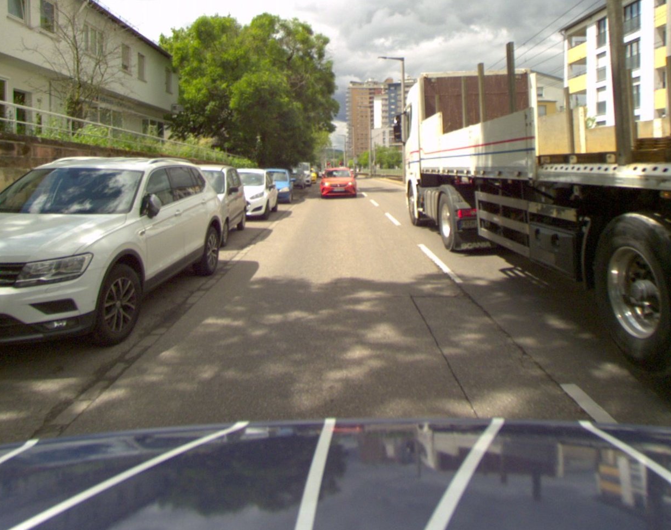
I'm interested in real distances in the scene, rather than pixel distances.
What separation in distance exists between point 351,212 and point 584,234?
13.7 metres

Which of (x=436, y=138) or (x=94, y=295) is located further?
(x=436, y=138)

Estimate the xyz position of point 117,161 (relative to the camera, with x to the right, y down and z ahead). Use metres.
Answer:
(-4.46, -2.10, 9.88)

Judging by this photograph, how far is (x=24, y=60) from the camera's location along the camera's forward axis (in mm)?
14297

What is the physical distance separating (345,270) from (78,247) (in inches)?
180

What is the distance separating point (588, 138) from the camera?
26.9 feet

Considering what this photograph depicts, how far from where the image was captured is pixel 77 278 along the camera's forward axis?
400cm

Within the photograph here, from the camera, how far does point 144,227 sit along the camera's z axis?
4.93 metres

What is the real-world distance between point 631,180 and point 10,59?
16.2m

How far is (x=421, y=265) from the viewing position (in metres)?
8.66

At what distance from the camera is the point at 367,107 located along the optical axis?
64872 mm

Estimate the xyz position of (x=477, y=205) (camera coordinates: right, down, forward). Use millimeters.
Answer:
(2213, -940, 7784)

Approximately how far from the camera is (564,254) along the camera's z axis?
14.5 ft

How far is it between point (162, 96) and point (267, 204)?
16562 mm

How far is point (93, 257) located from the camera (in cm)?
417

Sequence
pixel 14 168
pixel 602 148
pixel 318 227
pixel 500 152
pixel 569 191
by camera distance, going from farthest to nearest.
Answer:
pixel 318 227
pixel 602 148
pixel 14 168
pixel 500 152
pixel 569 191

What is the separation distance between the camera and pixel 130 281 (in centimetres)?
480

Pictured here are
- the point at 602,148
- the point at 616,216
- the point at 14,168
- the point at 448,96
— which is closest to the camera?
the point at 616,216

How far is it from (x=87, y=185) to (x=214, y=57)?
25417mm

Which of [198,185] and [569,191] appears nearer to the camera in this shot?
[569,191]

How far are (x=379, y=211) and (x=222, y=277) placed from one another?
1142 centimetres

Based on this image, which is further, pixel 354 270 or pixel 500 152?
pixel 354 270

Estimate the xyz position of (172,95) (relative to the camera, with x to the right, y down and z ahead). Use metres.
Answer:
(-9.79, -10.08, 28.22)
